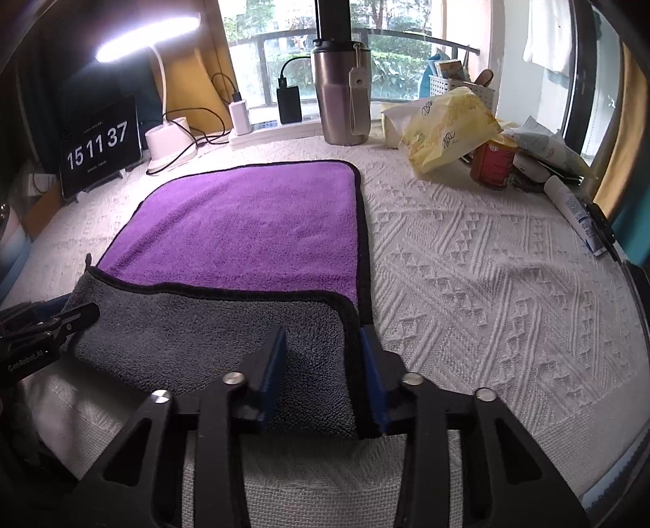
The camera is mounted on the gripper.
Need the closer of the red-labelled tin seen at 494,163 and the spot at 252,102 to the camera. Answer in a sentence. The red-labelled tin seen at 494,163 is nearer the lens.
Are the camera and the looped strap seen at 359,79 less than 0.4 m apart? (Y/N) Y
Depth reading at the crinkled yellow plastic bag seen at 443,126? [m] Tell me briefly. Around 0.209 m.
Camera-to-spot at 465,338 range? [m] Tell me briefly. 0.131 m, roughly.
